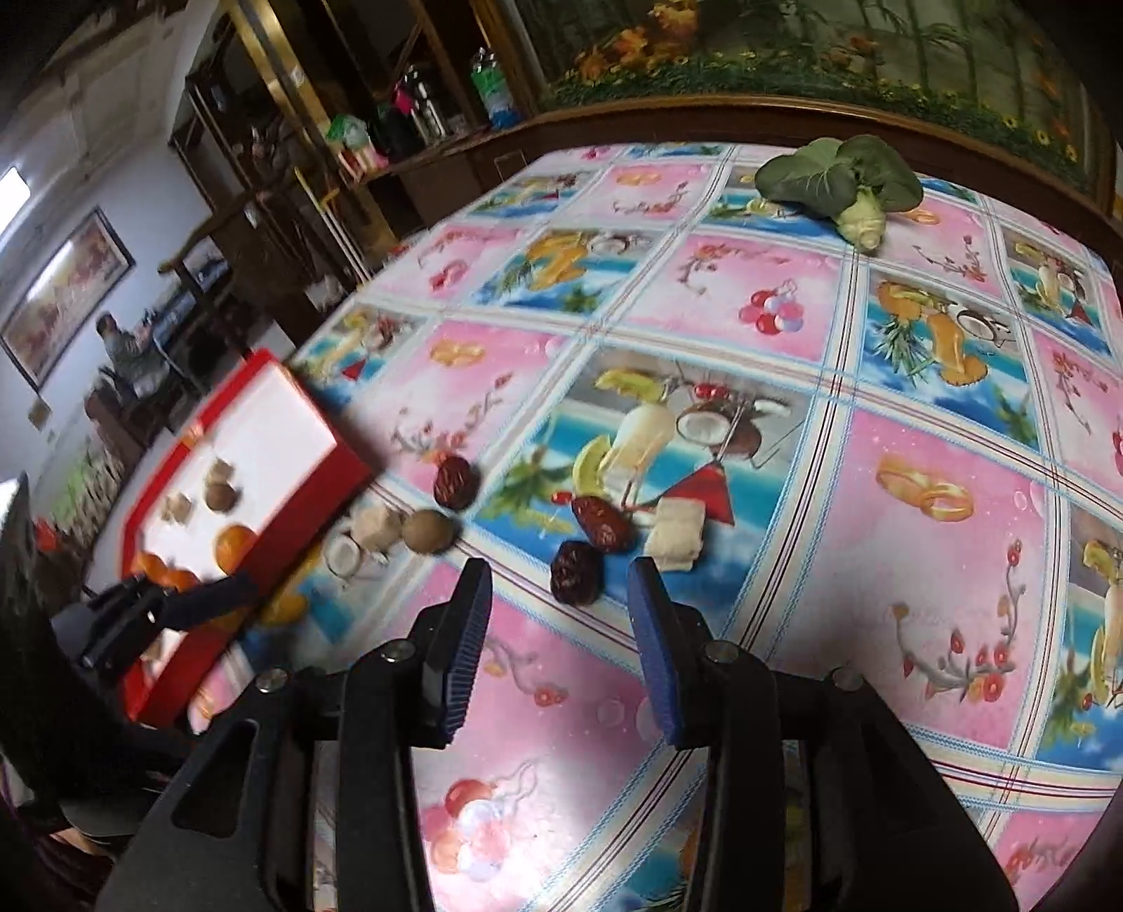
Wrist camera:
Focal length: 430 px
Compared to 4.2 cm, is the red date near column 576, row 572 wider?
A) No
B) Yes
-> A
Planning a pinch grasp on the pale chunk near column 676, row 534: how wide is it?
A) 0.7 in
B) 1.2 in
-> A
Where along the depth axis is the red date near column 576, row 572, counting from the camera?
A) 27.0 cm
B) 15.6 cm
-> B
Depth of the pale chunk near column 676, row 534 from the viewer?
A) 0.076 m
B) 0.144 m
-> B
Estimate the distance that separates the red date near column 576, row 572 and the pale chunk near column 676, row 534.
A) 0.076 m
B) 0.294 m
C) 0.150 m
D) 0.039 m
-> D
